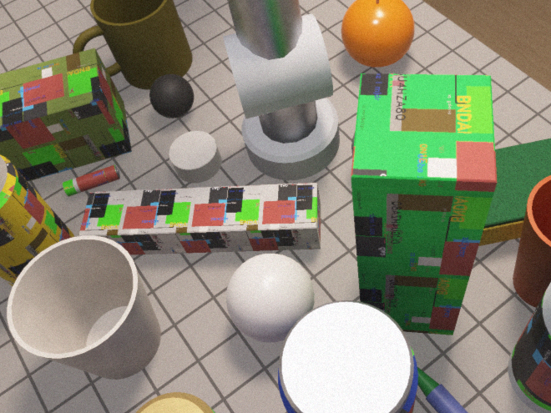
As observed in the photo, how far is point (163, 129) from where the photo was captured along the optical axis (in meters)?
0.610

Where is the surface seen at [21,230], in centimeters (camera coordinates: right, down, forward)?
(-19.1, 1.8, 46.8)

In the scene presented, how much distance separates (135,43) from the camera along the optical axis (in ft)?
1.931

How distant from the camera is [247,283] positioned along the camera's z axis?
0.434 m

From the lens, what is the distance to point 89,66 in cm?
56.1

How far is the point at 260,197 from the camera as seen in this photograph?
505 mm

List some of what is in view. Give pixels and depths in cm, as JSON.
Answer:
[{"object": "box", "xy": [207, 219], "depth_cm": 50.1}, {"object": "mug", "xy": [139, 39], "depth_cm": 58.5}, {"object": "cylinder", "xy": [195, 157], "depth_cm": 55.6}]

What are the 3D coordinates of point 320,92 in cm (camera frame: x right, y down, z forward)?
(3.5, -9.1, 47.8)

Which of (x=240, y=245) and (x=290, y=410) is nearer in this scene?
(x=290, y=410)

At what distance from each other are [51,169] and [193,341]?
232 mm

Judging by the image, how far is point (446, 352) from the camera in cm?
45.0

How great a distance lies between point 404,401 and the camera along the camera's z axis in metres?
0.303

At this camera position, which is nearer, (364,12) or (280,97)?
(280,97)

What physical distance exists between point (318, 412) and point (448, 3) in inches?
74.41

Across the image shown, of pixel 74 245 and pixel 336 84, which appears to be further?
pixel 336 84

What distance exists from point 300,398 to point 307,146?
10.53 inches

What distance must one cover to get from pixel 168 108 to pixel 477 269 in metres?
0.321

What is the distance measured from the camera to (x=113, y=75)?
63.5 cm
